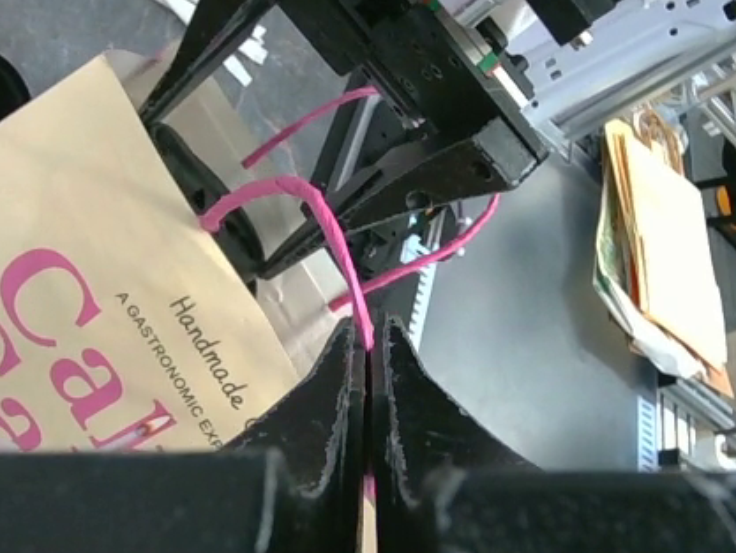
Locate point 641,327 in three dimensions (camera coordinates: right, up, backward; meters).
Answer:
(0.320, -0.060, -0.806)

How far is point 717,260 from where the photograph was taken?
3.077 m

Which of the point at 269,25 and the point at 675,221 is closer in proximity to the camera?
the point at 269,25

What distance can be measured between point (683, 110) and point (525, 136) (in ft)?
3.367

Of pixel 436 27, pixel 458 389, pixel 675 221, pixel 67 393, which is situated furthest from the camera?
pixel 675 221

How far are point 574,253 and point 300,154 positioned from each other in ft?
1.328

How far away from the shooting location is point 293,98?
2.102 ft

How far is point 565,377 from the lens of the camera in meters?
0.764

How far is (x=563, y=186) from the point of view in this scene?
90.1cm

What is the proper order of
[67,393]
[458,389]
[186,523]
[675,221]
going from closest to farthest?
[186,523]
[67,393]
[458,389]
[675,221]

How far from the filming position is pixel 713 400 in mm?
894

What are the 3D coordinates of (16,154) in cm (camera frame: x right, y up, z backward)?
(-10.7, 3.7, -20.9)

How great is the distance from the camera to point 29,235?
0.702 ft

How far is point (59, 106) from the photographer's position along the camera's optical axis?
0.680ft

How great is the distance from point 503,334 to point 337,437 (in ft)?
2.143

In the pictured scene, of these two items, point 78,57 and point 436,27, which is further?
point 78,57

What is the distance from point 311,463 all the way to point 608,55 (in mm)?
818

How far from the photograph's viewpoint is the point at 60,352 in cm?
22.0

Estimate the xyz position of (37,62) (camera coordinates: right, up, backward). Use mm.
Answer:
(-238, 154, -491)

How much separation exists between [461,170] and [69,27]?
42.2 centimetres

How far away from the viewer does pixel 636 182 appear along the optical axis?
0.901m

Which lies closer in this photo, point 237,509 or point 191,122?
point 237,509

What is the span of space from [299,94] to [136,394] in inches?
18.79
